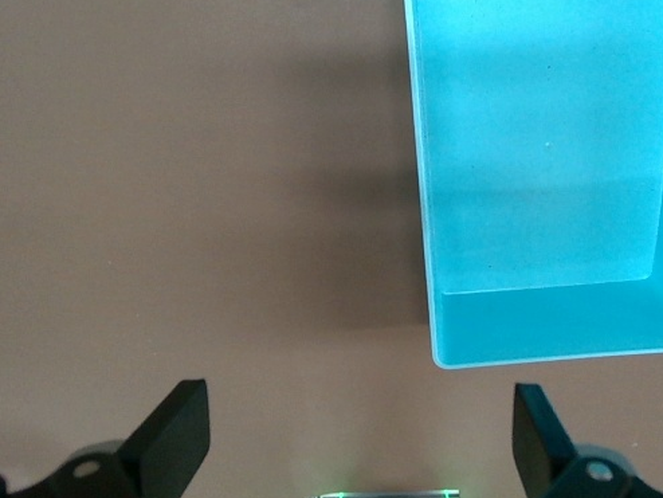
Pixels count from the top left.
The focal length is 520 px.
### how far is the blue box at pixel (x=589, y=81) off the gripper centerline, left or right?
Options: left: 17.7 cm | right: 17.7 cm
right: 17.7 cm

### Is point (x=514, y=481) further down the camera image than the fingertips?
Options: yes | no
yes

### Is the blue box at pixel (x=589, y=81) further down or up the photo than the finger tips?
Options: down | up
up

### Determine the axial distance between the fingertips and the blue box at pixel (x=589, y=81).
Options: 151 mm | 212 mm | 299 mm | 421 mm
299 mm

